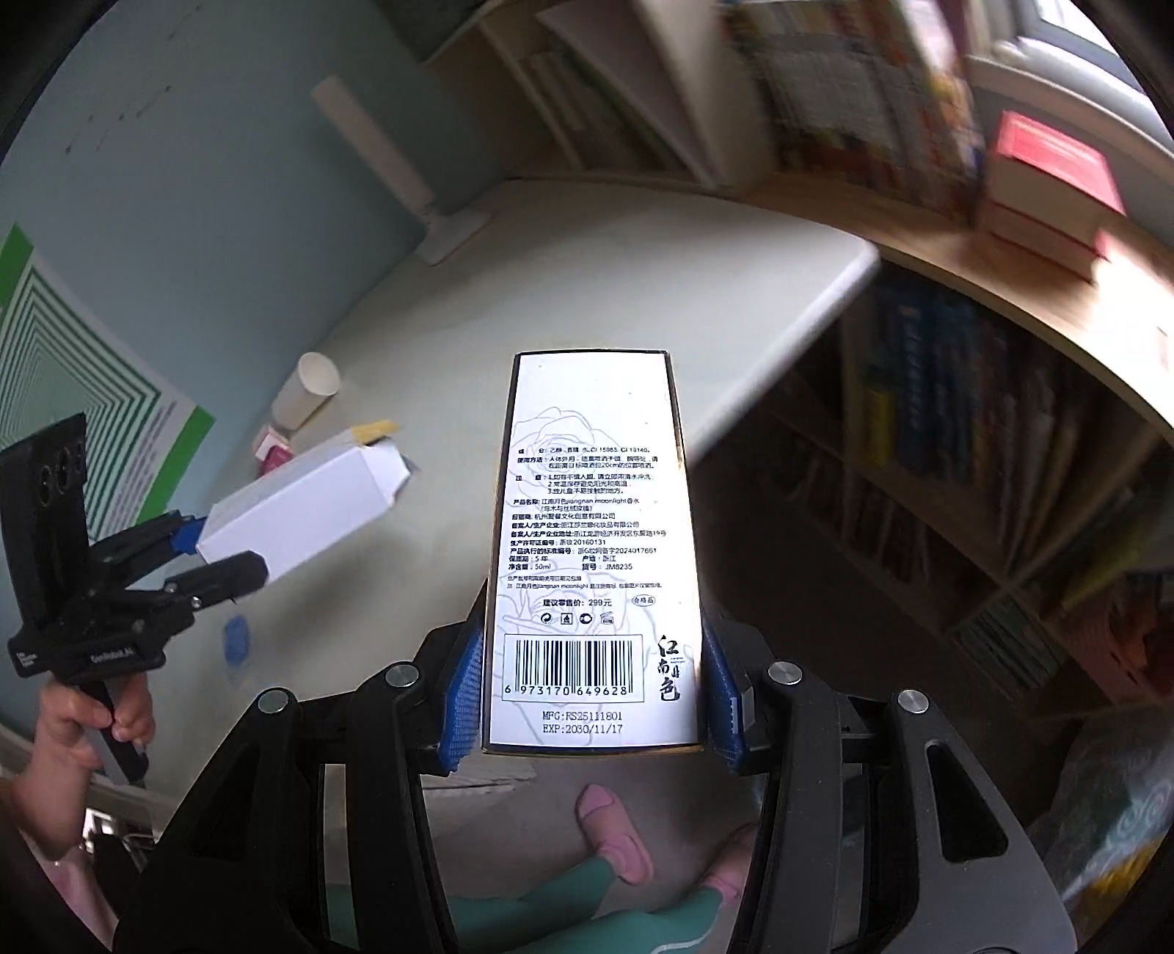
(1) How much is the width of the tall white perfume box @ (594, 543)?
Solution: Approximately 1.8 inches
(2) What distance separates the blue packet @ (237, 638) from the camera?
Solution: Approximately 13.0 inches
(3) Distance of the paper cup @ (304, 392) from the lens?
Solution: Approximately 17.7 inches
